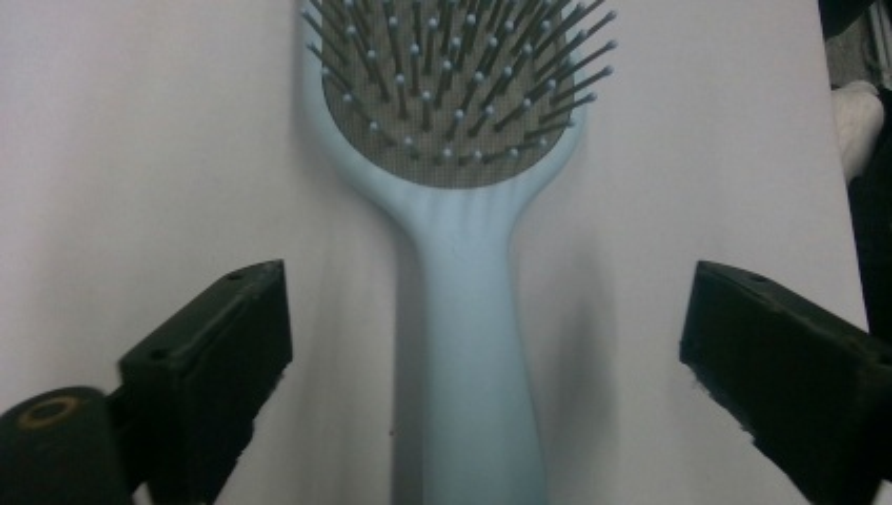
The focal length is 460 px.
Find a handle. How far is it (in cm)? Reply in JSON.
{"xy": [484, 468], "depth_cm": 9.5}
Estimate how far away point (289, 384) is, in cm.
11.2
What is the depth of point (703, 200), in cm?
13.6
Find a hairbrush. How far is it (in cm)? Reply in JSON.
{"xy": [447, 89], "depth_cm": 9.4}
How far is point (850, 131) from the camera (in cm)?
20.8
